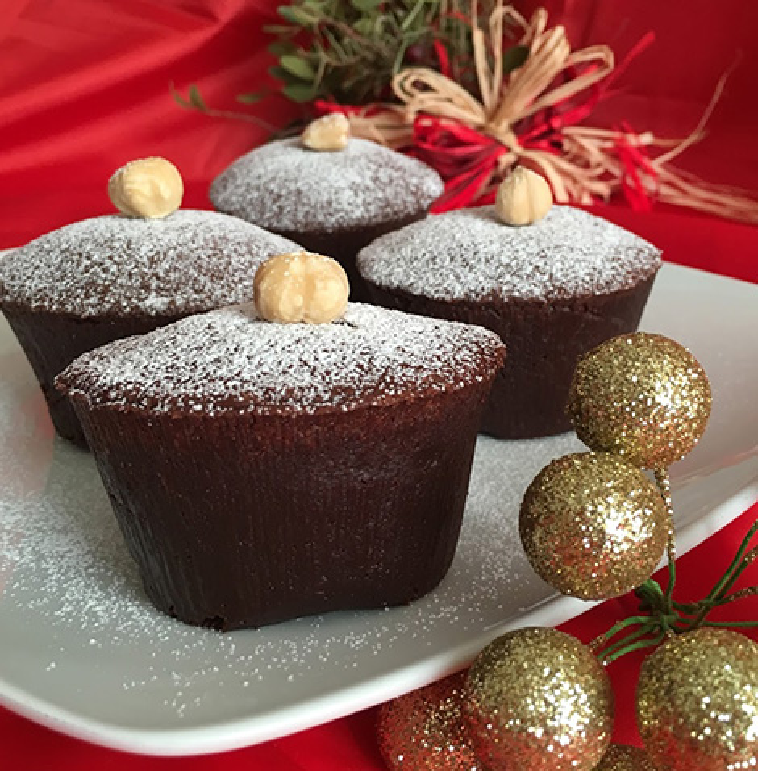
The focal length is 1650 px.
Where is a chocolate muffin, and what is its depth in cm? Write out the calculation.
Pixel: (286, 458)
Opposite edges: (102, 471), (473, 442)
Size in the image = sqrt((473 - 102)^2 + (471 - 442)^2) = 372 px
Actual size ≈ 5.9 cm
Distance from the camera = focal length * actual size / size in the image = 1650 * 5.9 / 372 = 26.2 cm
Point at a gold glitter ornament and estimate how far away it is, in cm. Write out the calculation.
Pixel: (594, 526)
Opposite edges: (533, 481), (653, 570)
Size in the image = sqrt((653 - 533)^2 + (570 - 481)^2) = 149 px
Actual size ≈ 2.2 cm
Distance from the camera = focal length * actual size / size in the image = 1650 * 2.2 / 149 = 24.4 cm
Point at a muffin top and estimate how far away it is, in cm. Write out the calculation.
Pixel: (283, 365)
Opposite edges: (60, 375), (502, 352)
Size in the image = sqrt((502 - 60)^2 + (375 - 352)^2) = 443 px
Actual size ≈ 6.9 cm
Distance from the camera = focal length * actual size / size in the image = 1650 * 6.9 / 443 = 25.7 cm
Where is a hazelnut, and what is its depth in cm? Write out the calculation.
Pixel: (300, 289)
Opposite edges: (254, 287), (349, 289)
Size in the image = sqrt((349 - 254)^2 + (289 - 287)^2) = 95 px
Actual size ≈ 1.5 cm
Distance from the camera = focal length * actual size / size in the image = 1650 * 1.5 / 95 = 26.1 cm
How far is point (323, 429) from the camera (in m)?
0.252
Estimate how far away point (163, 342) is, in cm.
26.5
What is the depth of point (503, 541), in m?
0.290
